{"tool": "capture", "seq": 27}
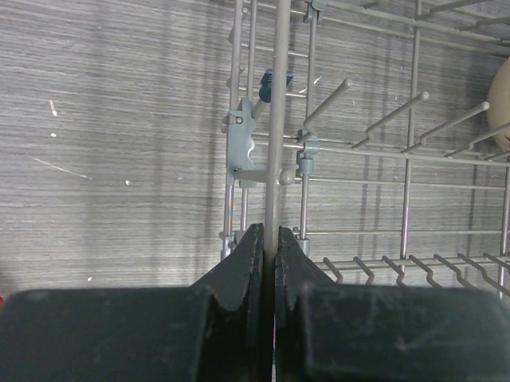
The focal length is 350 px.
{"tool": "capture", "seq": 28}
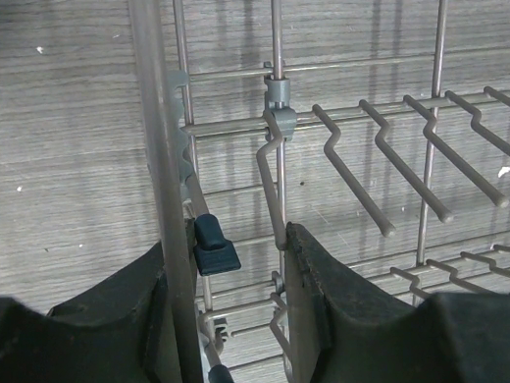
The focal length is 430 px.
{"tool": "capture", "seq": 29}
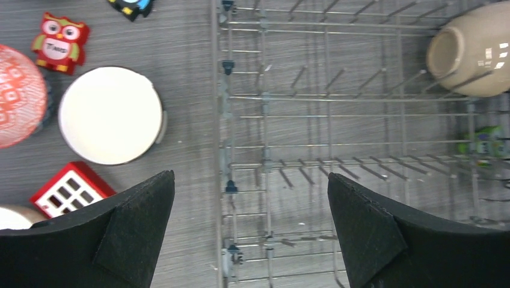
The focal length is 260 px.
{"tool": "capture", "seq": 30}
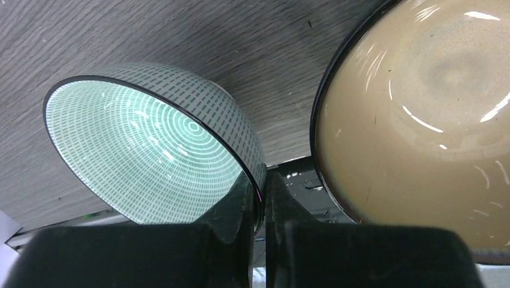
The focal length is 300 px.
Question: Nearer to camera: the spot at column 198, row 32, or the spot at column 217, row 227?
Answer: the spot at column 217, row 227

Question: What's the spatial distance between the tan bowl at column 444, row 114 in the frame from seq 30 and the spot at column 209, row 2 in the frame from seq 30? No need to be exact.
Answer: ~135mm

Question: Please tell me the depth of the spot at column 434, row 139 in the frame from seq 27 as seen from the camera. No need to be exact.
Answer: ~311mm

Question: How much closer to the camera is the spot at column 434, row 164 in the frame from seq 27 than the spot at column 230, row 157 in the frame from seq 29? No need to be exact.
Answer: 54mm

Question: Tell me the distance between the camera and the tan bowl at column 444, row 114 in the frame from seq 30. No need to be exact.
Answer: ~144mm

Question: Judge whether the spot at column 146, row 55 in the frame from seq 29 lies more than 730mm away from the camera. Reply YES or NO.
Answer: NO

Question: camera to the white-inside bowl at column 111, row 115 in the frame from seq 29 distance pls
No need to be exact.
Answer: ~293mm

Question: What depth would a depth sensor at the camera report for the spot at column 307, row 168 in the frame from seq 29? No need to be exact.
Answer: ~383mm

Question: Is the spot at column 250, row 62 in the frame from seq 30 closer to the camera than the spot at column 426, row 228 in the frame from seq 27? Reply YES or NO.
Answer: YES

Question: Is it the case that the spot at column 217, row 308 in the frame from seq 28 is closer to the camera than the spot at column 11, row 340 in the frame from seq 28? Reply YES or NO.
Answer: NO

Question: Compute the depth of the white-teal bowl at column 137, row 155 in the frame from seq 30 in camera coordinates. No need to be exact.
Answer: ~178mm

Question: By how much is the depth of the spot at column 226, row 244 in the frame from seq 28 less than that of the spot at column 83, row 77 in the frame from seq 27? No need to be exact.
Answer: 104mm

